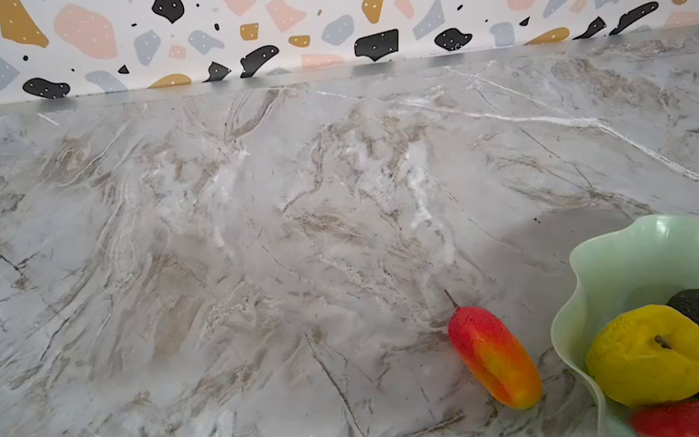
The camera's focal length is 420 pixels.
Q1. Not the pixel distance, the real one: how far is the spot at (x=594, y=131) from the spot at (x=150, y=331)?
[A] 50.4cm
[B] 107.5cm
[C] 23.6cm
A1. A

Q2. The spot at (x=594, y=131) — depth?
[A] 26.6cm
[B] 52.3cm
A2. B

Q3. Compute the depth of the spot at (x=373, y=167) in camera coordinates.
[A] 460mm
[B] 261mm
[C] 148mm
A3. A

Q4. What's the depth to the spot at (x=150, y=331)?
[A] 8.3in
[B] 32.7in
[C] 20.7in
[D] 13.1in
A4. D

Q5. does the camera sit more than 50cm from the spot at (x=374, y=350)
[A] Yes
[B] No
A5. B

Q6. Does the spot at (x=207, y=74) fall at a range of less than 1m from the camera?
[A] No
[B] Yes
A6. B

